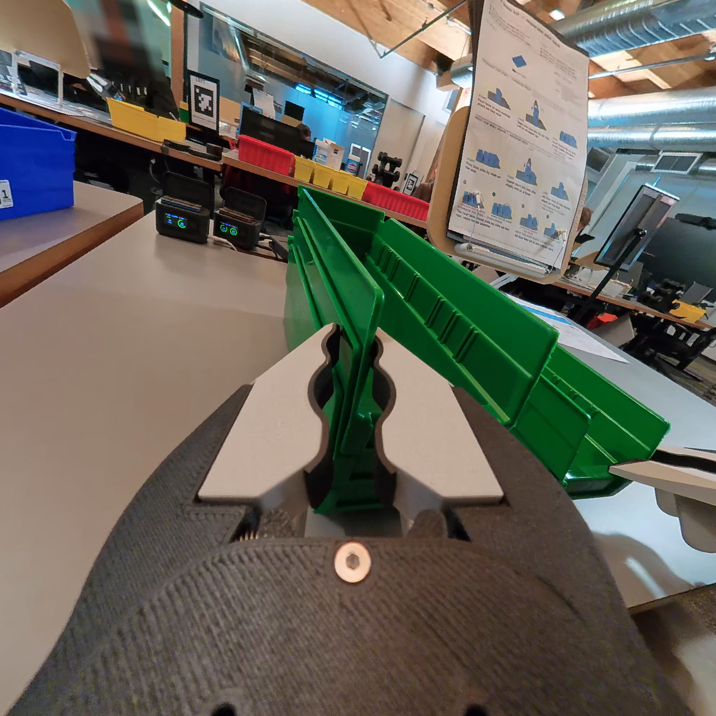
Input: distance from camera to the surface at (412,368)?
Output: ~10.4 cm.
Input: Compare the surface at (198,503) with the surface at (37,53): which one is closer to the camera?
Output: The surface at (198,503).
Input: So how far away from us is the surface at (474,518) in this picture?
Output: ~6.1 cm.
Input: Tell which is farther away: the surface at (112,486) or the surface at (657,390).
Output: The surface at (657,390).
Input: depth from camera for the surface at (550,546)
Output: ~5.6 cm.
